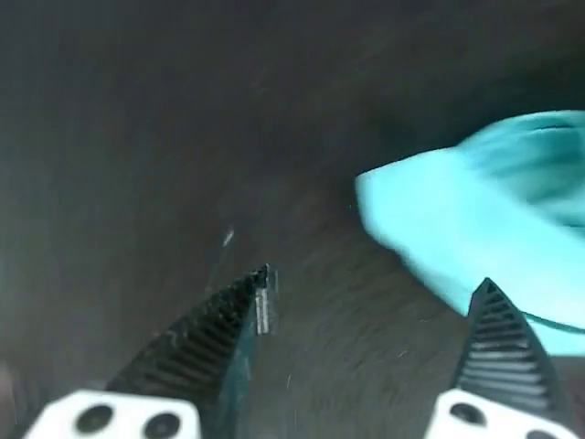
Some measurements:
Report the depth value at the blue shirt @ [494, 210].
a: 0.087m
b: 0.187m
b
Depth reading at the black table @ [138, 137]?
a: 0.199m
b: 0.129m
c: 0.084m
a
how far away is the spot at [103, 313] from the camera in this shot
a: 0.243m
b: 0.417m
c: 0.083m
d: 0.142m
a
If you stretched a string from the spot at [548, 233] straight to the black table @ [138, 137], how long would it be?
a: 0.612m
b: 0.346m
c: 0.196m
d: 1.082m
c
What's the range from the camera to the spot at [158, 198]?
a: 0.123m
b: 0.212m
b
Identify the one closer to the camera: the spot at [447, 79] or the spot at [25, 335].
a: the spot at [25, 335]
b: the spot at [447, 79]
b
